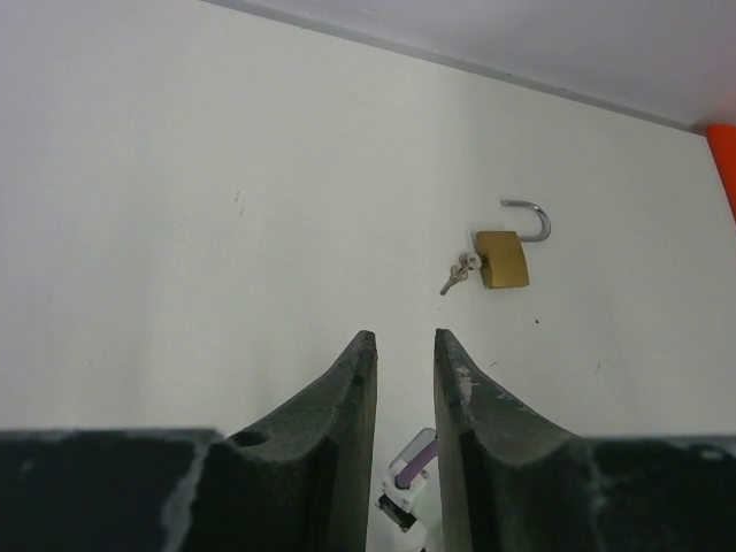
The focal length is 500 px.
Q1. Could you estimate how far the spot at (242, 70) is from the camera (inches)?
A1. 21.8 inches

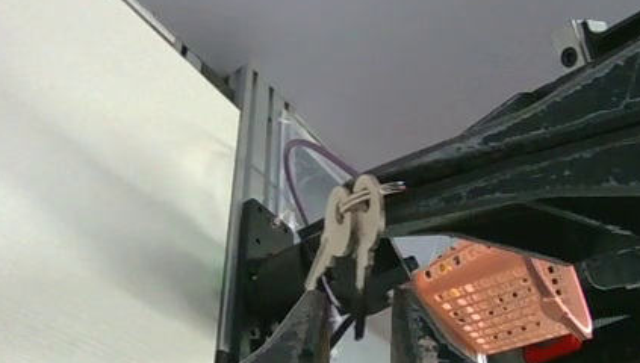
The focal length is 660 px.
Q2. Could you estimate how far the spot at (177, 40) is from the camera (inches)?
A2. 28.3 inches

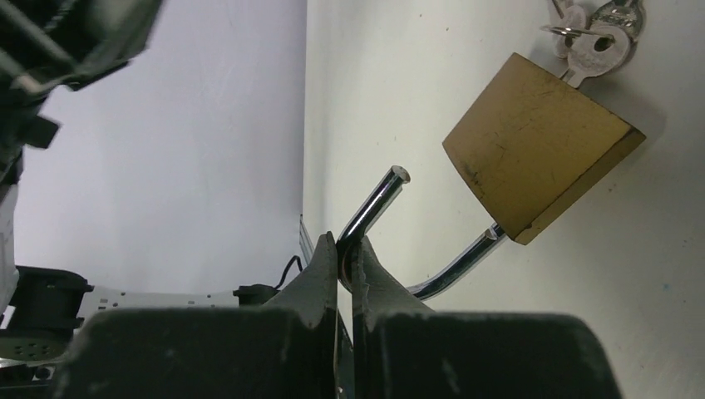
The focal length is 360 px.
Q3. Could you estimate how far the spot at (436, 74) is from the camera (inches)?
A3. 9.4 inches

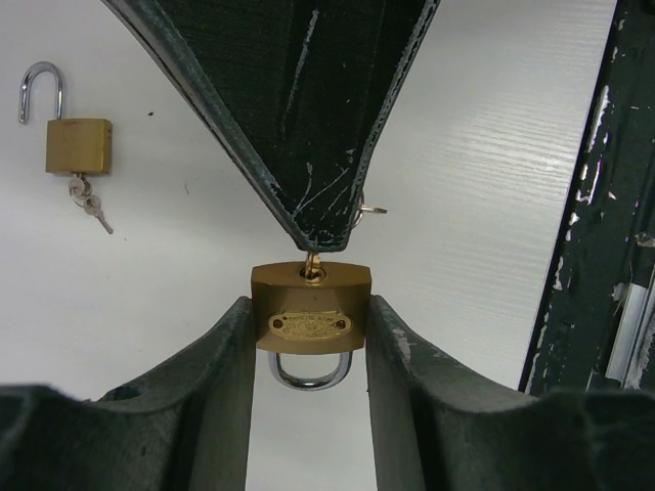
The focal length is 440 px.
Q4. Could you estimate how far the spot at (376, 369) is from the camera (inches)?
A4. 4.5 inches

